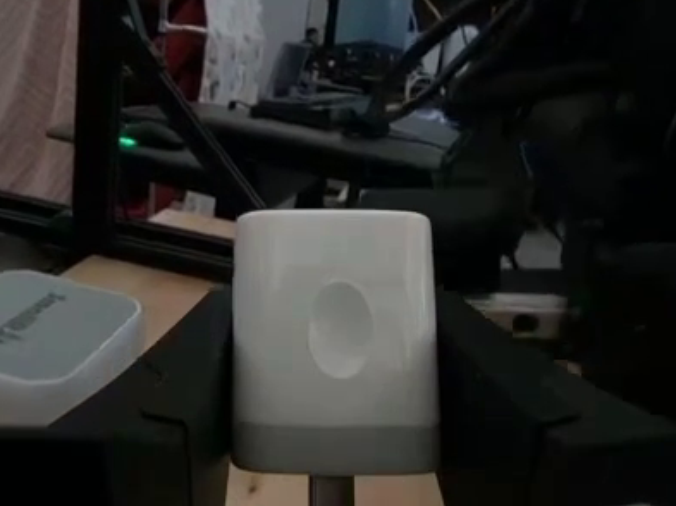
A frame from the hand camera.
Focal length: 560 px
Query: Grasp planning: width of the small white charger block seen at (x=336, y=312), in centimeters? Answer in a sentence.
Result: The width across the small white charger block seen at (x=336, y=312) works out to 3.0 cm.
